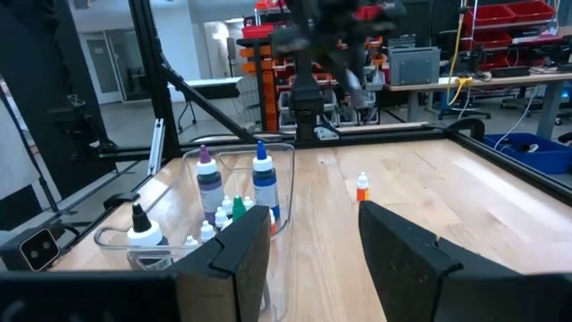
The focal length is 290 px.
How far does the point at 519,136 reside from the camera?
227.2 cm

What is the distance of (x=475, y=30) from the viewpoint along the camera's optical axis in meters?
2.97

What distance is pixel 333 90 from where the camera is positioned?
7.323 feet

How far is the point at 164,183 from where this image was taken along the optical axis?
24.13 inches

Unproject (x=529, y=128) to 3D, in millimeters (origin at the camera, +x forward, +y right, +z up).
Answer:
(2770, 2348, 330)

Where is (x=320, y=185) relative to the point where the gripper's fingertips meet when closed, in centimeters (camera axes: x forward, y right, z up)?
(42.5, 5.1, -2.4)

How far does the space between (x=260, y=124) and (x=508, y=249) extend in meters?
2.56

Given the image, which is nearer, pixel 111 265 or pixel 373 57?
pixel 111 265

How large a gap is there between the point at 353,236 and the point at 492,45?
3479 mm

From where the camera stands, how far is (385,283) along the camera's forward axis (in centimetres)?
8.4

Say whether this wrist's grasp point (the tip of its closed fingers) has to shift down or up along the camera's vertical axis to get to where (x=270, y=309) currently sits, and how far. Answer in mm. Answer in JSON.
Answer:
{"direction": "down", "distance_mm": 120}

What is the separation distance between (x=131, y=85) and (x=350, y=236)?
4.13 meters

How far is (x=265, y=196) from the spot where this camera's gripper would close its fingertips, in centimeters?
31.2

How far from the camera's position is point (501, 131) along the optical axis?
2732mm

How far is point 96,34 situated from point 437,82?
389.3 cm

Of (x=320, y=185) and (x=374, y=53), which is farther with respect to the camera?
(x=374, y=53)

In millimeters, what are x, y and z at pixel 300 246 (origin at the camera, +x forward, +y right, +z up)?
(361, 17, -105)

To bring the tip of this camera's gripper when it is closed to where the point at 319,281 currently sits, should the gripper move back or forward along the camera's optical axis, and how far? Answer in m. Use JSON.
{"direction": "forward", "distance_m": 0.195}

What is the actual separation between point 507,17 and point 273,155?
3.56 meters

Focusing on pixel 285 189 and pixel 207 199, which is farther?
pixel 285 189

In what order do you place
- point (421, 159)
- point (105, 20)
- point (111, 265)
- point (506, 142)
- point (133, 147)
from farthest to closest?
point (105, 20) → point (506, 142) → point (133, 147) → point (421, 159) → point (111, 265)

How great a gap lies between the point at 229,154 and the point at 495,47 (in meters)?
3.31

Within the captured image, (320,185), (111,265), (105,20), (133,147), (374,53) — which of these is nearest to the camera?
(111,265)

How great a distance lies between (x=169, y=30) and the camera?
3.72 metres

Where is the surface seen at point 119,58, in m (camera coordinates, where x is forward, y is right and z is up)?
(3.658, -2.144, 1.325)

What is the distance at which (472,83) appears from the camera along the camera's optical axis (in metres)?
1.93

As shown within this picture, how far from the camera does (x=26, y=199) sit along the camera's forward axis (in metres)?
2.21
